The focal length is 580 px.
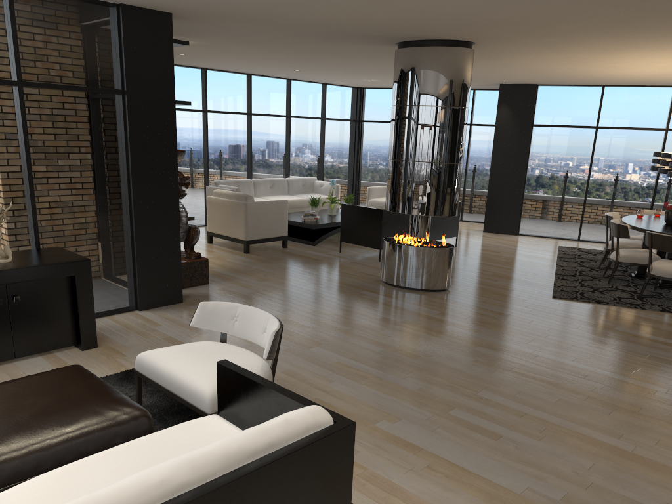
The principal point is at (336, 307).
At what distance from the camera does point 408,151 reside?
650 cm

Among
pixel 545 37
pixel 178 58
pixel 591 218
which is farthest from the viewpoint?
pixel 591 218

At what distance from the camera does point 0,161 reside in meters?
4.62

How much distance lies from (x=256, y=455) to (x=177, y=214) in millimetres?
4346

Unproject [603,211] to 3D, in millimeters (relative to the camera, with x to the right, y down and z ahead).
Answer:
(4886, -1752, 10585)

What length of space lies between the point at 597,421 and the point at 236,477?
2.91 metres

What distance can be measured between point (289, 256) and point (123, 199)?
3.33 metres

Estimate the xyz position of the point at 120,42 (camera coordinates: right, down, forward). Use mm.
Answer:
(-1870, -2295, 5025)

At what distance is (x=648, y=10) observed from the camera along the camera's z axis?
4.38 m

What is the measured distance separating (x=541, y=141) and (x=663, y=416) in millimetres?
7893

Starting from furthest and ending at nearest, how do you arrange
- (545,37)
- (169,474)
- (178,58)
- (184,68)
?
1. (184,68)
2. (178,58)
3. (545,37)
4. (169,474)

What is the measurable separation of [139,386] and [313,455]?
196 cm

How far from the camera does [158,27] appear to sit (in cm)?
519

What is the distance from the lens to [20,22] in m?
4.50

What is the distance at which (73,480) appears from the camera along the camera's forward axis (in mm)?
2105

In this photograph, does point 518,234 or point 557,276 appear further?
point 518,234

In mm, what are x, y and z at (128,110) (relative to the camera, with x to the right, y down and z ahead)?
(-1851, -1755, 5162)

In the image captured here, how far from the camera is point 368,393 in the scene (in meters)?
4.11

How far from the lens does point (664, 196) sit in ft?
33.3

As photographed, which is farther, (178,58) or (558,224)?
(558,224)

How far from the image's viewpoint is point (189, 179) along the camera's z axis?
20.8ft

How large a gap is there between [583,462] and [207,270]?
4.67 m

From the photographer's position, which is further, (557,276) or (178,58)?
(178,58)
